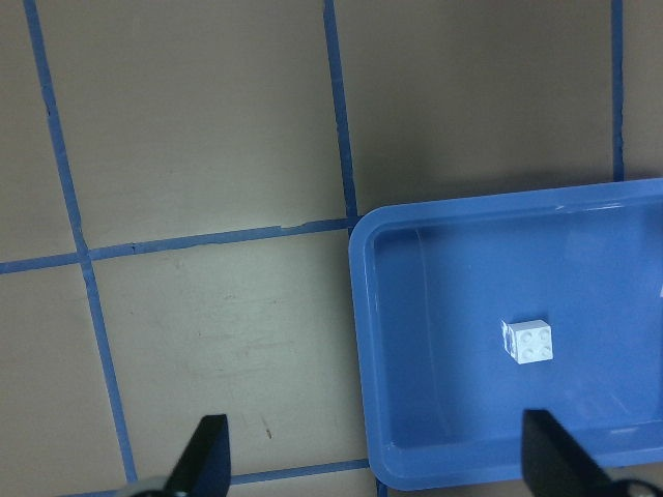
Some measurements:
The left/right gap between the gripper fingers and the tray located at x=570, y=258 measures 7.9 inches right.
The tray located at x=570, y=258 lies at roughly 17.3 inches from the camera.
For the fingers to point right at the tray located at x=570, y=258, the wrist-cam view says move up.
